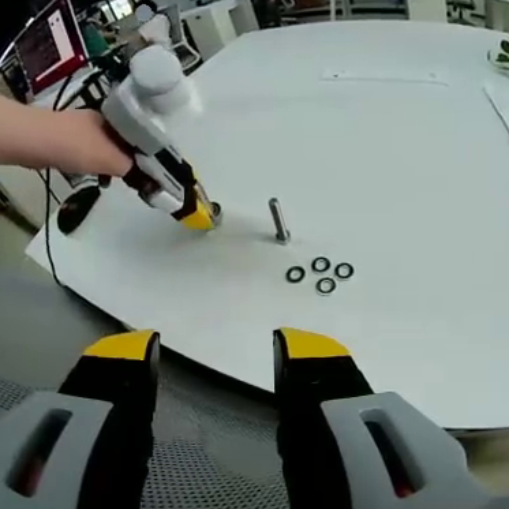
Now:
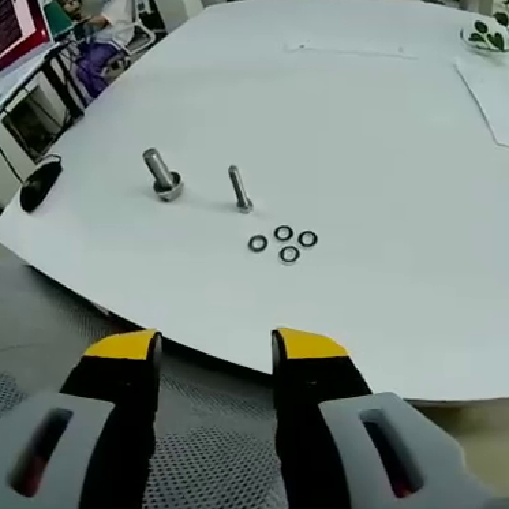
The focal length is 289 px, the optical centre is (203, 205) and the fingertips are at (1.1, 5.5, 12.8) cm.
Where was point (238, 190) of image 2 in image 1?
[277, 222]
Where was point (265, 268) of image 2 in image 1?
[301, 299]
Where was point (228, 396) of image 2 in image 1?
[245, 418]
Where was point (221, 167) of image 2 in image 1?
[262, 198]
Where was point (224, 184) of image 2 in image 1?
[264, 216]
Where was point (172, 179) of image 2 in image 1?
[212, 209]
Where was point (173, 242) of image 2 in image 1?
[212, 271]
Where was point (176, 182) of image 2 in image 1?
[216, 212]
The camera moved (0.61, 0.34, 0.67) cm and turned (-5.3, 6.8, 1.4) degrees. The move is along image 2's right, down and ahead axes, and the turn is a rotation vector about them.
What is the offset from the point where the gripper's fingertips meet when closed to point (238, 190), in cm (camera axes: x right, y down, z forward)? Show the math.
Same point in image 1: (277, 222)
Lens distortion: small
Without the rotation = (277, 222) rotated by (5.3, -6.8, -1.4) degrees = (241, 194)
Shift in y = 194 - 190 = 4 px, too small to triangulate
Estimated depth ~ 28.6 cm
Right of the camera = (x - centre x) * depth / focal length = (238 - 203) * 28.6 / 289 = 3.5 cm
Down from the camera = (y - centre y) * depth / focal length = (190 - 205) * 28.6 / 289 = -1.5 cm
From the fingertips = (right, down, depth) - fingertips = (3.5, -1.5, 28.6) - (1.1, 5.5, 12.8) = (2.4, -7.0, 15.8) cm
If I closed now, would that point be between the fingertips? no
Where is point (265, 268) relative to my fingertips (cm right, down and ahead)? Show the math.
Same point in image 1: (301, 299)
Lens distortion: too large to triangulate
Estimated depth ~ 25.9 cm
Right of the camera ~ 5.7 cm
Down from the camera ~ 5.8 cm
From the fingertips = (right, down, depth) - fingertips = (5.7, 5.8, 25.9) - (1.1, 5.5, 12.8) = (4.6, 0.3, 13.1) cm
If I closed now, would that point be between the fingertips? no
